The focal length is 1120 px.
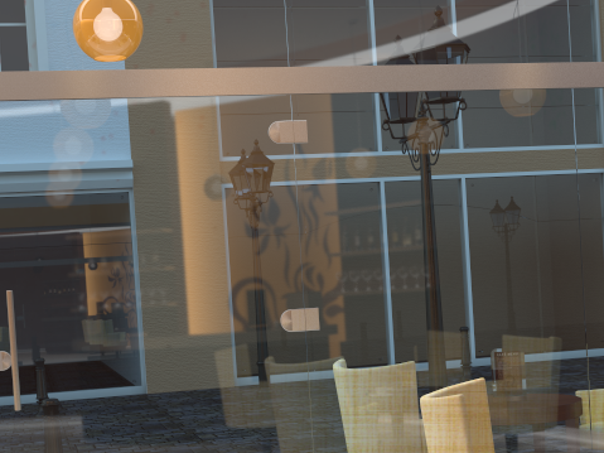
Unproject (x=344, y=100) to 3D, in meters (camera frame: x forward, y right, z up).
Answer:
(6.10, 0.23, 0.67)

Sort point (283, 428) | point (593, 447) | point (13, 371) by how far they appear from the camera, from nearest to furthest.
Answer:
point (13, 371) → point (283, 428) → point (593, 447)

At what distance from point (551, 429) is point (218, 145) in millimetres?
2446

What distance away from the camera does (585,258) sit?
6.38 m

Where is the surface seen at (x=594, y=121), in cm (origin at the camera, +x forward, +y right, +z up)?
(645, 166, 59)

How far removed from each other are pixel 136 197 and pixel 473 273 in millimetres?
1893

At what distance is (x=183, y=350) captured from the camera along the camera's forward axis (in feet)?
19.0

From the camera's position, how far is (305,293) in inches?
235

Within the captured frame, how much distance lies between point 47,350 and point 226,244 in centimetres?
107

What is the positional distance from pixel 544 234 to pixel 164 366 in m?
2.26

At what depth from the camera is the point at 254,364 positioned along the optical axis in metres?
5.88

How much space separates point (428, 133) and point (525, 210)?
71 cm

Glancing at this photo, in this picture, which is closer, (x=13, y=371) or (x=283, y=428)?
(x=13, y=371)

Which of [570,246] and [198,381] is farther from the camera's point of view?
[570,246]

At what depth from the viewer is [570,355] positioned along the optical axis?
6.32m

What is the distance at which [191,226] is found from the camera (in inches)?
230

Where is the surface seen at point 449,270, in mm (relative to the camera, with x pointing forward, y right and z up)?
(6176, 813, -245)

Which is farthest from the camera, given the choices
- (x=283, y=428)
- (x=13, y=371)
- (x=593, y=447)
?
(x=593, y=447)

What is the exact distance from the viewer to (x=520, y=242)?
629cm

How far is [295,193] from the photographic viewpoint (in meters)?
6.00

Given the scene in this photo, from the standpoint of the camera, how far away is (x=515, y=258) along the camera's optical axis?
247 inches

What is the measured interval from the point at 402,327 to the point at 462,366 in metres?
0.41

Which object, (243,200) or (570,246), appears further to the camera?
(570,246)
